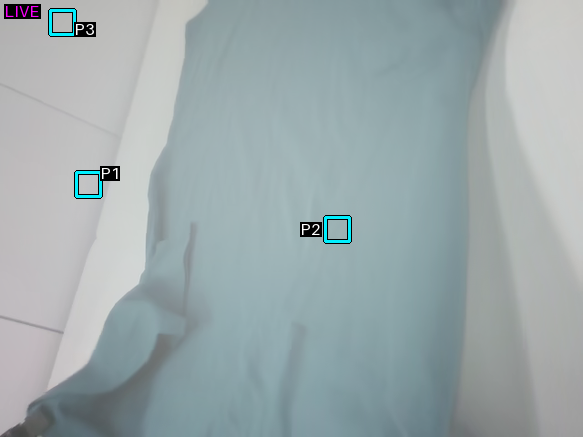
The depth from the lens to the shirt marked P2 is thirty-five centimetres.
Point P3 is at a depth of one hundred six centimetres.
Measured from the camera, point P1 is one hundred one centimetres away.
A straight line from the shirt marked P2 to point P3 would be ninety-three centimetres long.
